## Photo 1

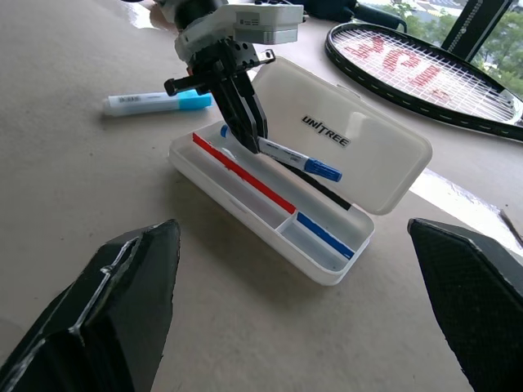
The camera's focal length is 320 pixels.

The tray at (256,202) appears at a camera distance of 28.5 centimetres.
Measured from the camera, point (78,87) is 36.5 centimetres away.
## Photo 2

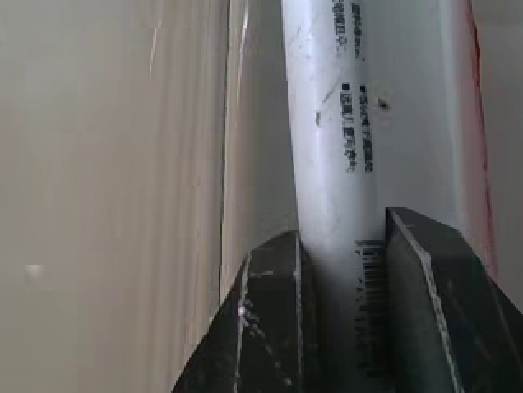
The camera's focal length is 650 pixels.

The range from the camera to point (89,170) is 10.8 centimetres.
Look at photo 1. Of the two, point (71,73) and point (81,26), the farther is point (81,26).
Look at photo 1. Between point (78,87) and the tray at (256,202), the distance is 25.5 centimetres.
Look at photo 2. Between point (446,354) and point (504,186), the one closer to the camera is point (446,354).
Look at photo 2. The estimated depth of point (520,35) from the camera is 13.2 centimetres.
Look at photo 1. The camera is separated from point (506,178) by 39.5 centimetres.
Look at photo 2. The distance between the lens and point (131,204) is 10.7 centimetres.
